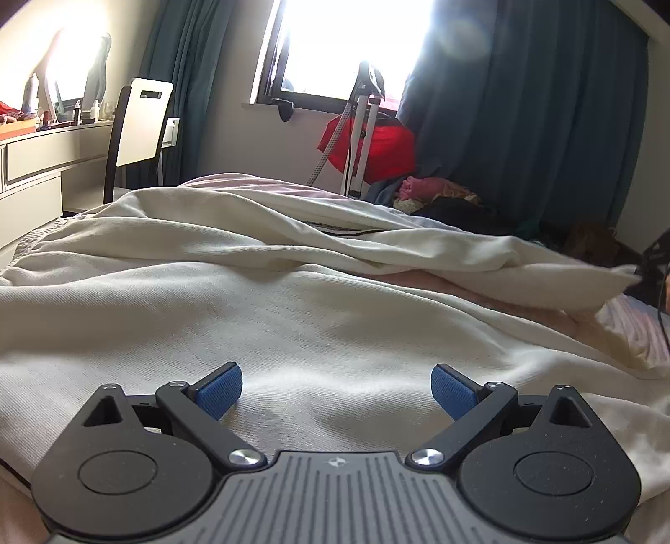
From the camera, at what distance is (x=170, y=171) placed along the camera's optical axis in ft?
4.988

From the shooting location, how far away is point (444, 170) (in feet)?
4.763

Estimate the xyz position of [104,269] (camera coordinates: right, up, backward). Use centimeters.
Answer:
(-19.5, 1.8, -20.6)

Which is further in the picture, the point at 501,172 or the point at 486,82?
the point at 501,172

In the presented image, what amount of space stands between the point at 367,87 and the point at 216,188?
749mm

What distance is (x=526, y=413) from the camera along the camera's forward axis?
0.272ft

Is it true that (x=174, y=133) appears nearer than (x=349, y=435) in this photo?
No

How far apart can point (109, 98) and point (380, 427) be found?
1935mm

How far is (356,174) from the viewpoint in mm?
1264

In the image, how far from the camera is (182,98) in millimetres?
1355

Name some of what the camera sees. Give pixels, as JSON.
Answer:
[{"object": "cream ribbed-knit garment", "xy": [292, 309]}]

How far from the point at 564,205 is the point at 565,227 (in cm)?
14.5

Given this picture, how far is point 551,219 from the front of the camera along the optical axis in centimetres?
153.0

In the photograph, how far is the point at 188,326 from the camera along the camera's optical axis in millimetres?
186

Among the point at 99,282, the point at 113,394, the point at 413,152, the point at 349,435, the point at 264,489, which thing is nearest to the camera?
the point at 264,489

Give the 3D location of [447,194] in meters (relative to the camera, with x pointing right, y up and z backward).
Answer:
(0.496, 0.439, -1.329)

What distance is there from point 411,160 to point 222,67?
1.229 m

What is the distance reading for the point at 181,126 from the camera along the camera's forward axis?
143.5 centimetres
